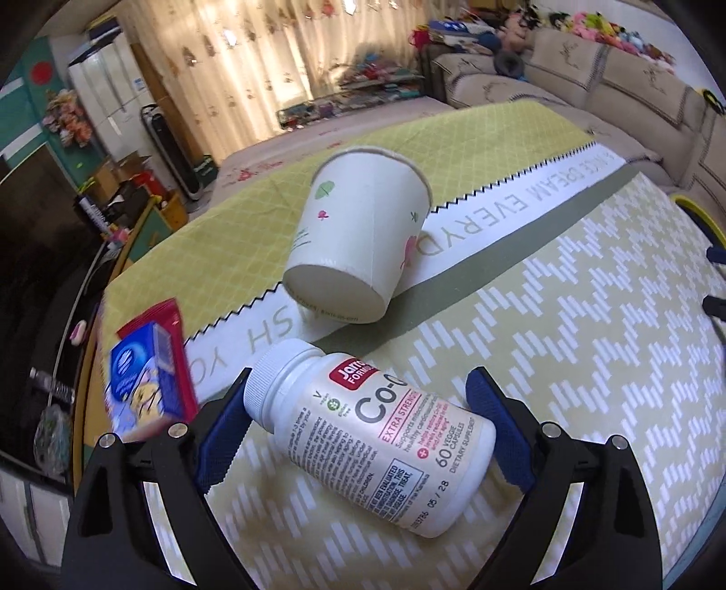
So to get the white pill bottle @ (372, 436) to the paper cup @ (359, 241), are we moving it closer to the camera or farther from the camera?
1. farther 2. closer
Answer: 1
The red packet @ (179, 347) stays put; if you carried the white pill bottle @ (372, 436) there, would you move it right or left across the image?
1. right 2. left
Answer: 2
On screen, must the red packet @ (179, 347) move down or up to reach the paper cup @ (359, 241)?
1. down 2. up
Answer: 2
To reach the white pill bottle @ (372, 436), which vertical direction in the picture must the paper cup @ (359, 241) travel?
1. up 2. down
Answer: 2
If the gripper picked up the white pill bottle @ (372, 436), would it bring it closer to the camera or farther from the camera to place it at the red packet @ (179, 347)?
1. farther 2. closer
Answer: 1
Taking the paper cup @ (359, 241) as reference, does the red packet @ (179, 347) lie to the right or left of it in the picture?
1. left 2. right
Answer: 1
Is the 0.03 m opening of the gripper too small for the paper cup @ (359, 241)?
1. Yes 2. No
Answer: 1
